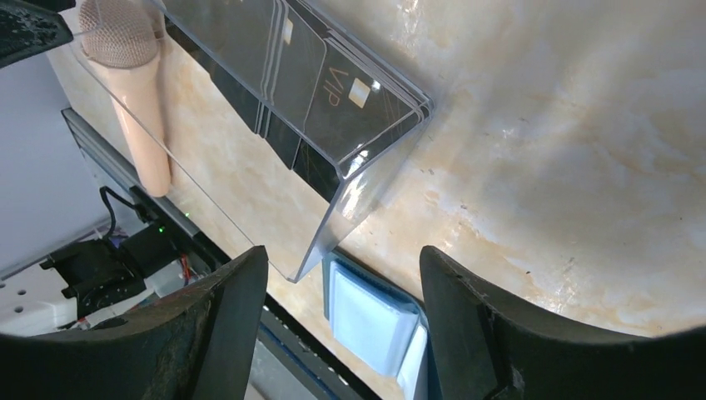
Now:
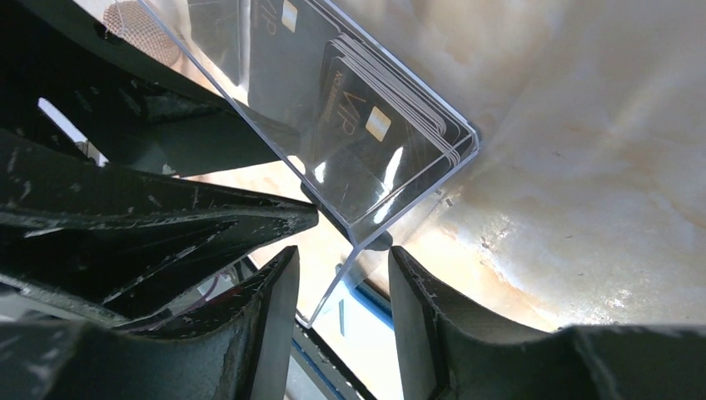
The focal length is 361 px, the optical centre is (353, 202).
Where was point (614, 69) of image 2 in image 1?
[562, 47]
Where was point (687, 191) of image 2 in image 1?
[619, 140]
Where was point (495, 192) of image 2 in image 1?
[471, 158]
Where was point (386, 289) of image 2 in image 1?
[371, 263]
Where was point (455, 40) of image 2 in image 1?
[436, 27]
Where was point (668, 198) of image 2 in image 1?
[606, 147]
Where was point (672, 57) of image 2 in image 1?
[603, 36]
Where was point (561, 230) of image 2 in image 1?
[527, 184]
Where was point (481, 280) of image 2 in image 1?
[460, 240]
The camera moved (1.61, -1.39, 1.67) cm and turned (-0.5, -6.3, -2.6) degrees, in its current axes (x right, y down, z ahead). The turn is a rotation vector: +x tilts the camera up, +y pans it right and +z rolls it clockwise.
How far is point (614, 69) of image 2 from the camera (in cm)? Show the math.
Same point in image 1: (562, 47)
Lens distortion: small
Corrected for the turn = (562, 47) rotated by (0.5, 6.3, 2.6) degrees = (628, 43)
Shift in y = 43 - 69 = -26 px
Pixels from centre = 43 - 202 = -159 px
Depth = (focal length * move down - pixels from centre * move ahead) / shift = (361 * (-1.39) - (-159) * 1.67) / (-26) = (-501.79 - (-265.53)) / (-26) = -236.26 / (-26) = 9.1 cm
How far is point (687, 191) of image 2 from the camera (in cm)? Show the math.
Same point in image 1: (619, 140)
Lens distortion: small
Corrected for the turn = (619, 140) rotated by (0.5, 6.3, 2.6) degrees = (689, 145)
Shift in y = 145 - 191 = -46 px
Pixels from centre = 145 - 202 = -57 px
Depth = (focal length * move down - pixels from centre * move ahead) / shift = (361 * (-1.39) - (-57) * 1.67) / (-46) = (-501.79 - (-95.19)) / (-46) = -406.6 / (-46) = 8.8 cm
